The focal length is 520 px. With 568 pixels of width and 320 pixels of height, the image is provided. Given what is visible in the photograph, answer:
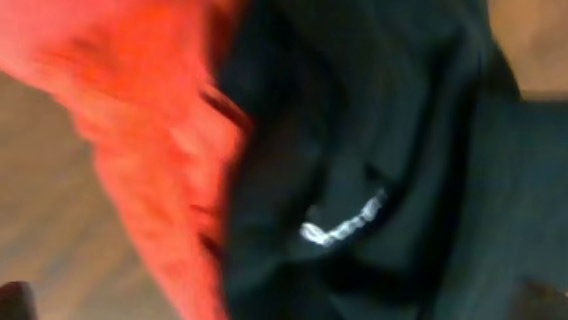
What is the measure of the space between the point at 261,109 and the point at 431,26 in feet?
0.283

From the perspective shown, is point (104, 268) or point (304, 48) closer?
point (304, 48)

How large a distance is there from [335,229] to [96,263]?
12.4 centimetres

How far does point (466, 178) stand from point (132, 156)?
0.497ft

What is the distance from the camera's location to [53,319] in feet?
0.810

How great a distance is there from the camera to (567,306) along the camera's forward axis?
8.2cm

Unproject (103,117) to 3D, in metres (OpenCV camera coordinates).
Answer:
(-0.087, -0.020, 0.245)

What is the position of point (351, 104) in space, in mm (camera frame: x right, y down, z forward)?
(26, -22, 202)

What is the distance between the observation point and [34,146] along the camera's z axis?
0.815 feet

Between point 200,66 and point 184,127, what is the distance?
0.031 metres

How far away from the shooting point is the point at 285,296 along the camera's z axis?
0.792ft

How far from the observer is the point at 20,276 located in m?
0.244

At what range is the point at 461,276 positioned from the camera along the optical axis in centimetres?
20.1

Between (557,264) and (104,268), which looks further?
(104,268)

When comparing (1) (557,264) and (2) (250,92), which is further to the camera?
(2) (250,92)

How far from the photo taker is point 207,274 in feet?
0.856

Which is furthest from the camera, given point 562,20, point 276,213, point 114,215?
point 562,20

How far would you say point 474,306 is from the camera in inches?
8.17

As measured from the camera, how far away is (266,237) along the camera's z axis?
0.244 meters

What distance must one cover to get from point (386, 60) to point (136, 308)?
6.62 inches

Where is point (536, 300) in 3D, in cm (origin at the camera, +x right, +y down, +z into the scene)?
(4.2, 2.3, 8.8)

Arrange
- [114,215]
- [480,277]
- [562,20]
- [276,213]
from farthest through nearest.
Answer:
[562,20] → [114,215] → [276,213] → [480,277]

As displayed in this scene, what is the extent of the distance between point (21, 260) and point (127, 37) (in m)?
0.117
